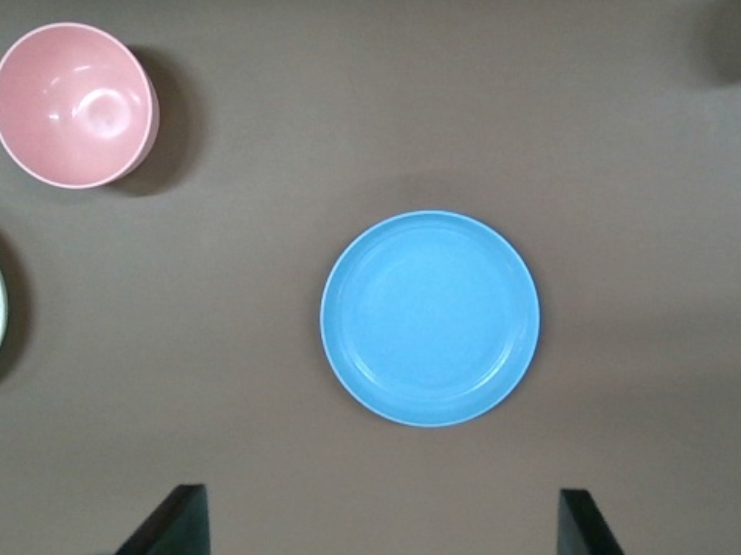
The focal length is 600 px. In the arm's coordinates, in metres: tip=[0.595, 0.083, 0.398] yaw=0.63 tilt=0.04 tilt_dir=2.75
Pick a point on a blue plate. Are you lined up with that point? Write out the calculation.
Blue plate: at (429, 300)
Where the gripper would land: (422, 317)
Offset right in the picture ≈ 0.007 m
Offset up in the picture ≈ 0.016 m
Picture right, in the arm's axes = (cos(yaw), sin(yaw)) = (cos(0.63), sin(0.63)) = (0.808, 0.589)
Picture up, in the arm's axes = (-sin(yaw), cos(yaw)) = (-0.589, 0.808)
Move = offset right · picture right + offset up · picture up = 0.007 · (0.808, 0.589) + 0.016 · (-0.589, 0.808) = (-0.004, 0.017) m
Target = tip + move = (0.595, 0.083) + (-0.004, 0.017) = (0.591, 0.100) m
Length of the move = √((-0.004)² + 0.017²) = 0.017 m
Lined up (within 0.02 m)? 0.017 < 0.02, so yes
